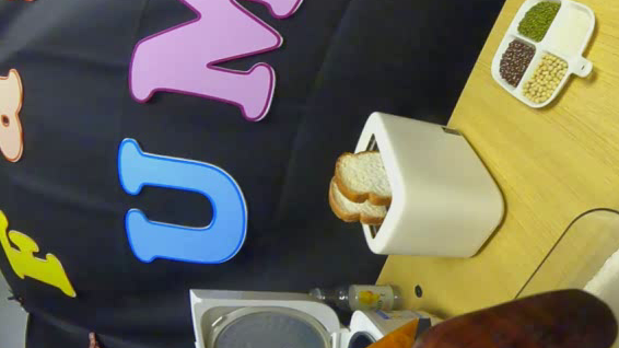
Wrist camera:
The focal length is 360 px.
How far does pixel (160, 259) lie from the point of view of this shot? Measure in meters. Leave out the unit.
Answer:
0.74
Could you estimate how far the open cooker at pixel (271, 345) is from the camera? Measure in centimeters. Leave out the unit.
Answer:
48
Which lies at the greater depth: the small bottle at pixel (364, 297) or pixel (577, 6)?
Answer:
small bottle at pixel (364, 297)
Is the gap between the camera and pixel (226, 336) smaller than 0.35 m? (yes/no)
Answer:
No
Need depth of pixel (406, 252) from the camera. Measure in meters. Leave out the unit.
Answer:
0.42
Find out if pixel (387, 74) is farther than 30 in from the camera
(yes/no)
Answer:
No
